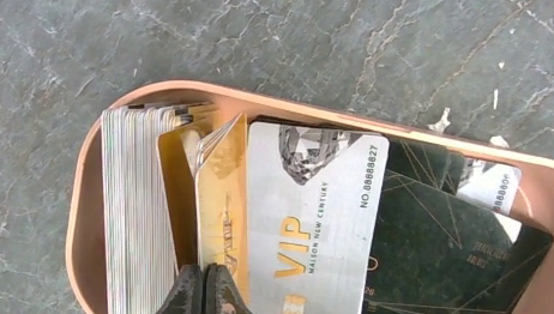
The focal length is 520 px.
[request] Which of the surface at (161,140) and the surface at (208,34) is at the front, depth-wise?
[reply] surface at (161,140)
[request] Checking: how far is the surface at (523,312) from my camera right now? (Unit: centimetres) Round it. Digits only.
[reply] 22
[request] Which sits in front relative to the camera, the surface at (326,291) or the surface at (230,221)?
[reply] surface at (230,221)
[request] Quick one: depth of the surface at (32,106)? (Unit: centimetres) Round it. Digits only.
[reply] 21
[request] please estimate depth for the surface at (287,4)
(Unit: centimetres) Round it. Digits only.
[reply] 21
